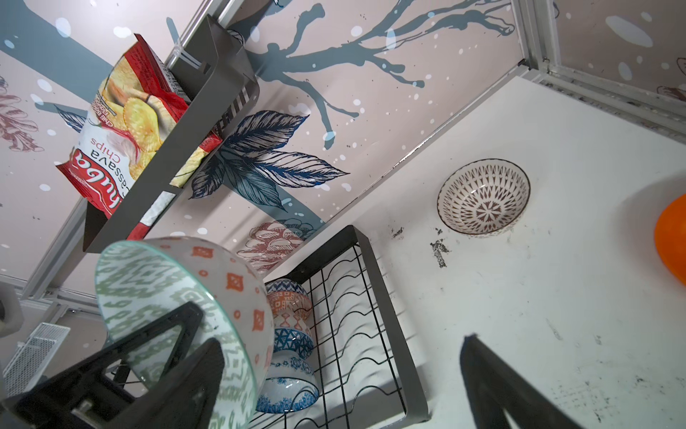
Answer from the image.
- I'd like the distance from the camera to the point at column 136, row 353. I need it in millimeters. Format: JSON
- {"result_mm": 166}
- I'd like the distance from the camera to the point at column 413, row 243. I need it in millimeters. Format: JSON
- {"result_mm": 435}
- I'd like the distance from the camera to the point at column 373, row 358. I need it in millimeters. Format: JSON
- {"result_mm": 377}
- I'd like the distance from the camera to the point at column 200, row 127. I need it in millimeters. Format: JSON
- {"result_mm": 314}
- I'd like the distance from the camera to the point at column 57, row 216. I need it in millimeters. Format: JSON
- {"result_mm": 534}
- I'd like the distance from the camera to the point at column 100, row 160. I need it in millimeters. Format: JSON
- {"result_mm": 374}
